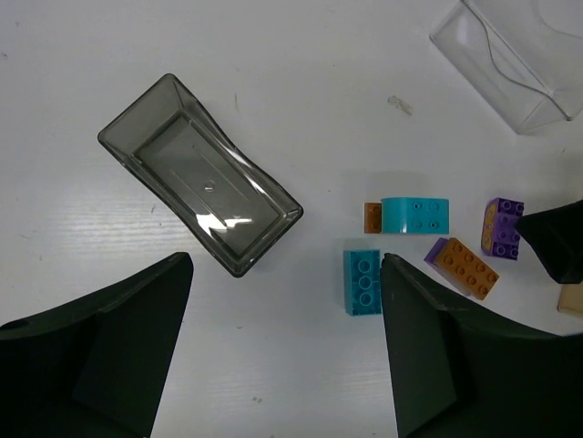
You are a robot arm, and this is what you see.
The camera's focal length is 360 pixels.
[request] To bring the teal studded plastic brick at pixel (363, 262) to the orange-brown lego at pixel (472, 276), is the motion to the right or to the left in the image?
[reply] Right.
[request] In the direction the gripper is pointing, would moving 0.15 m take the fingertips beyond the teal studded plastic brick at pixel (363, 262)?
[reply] Yes.
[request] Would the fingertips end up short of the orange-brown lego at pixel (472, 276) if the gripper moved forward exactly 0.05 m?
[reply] Yes.
